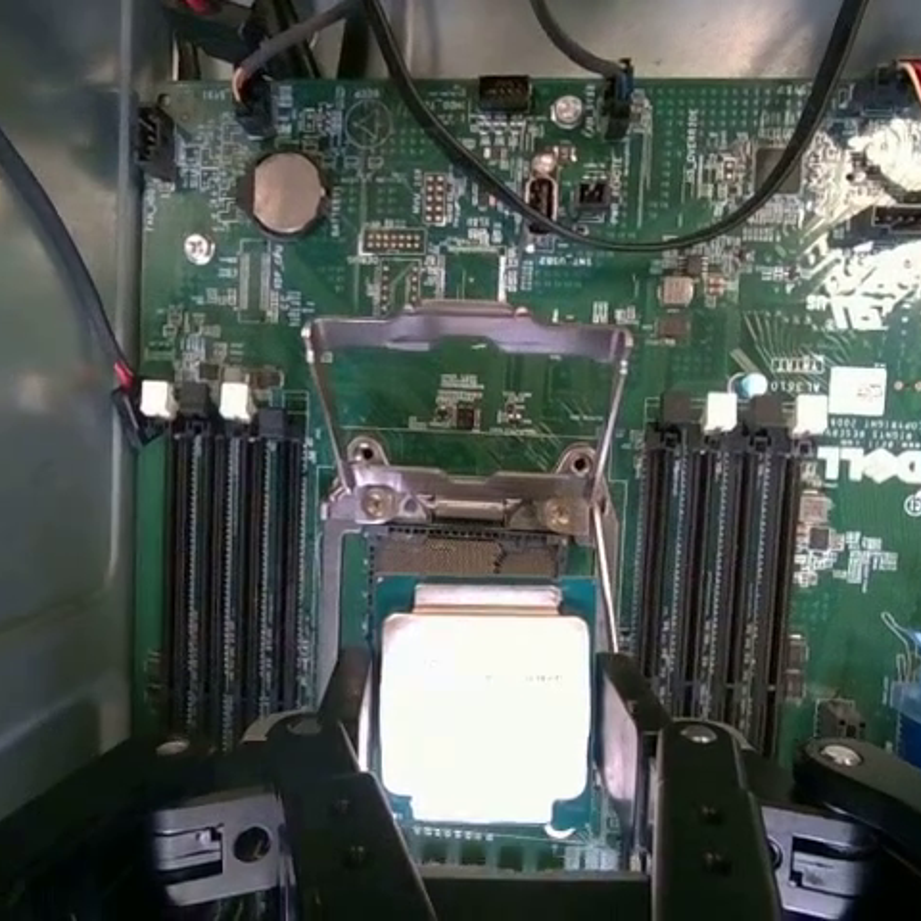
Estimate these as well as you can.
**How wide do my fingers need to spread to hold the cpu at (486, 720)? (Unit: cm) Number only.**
4.0

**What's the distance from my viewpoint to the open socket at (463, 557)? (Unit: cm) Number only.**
19.3

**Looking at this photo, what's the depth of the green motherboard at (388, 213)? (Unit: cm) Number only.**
19.7

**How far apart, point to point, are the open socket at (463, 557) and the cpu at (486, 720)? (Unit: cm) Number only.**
5.7

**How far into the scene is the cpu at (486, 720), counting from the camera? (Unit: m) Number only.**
0.141

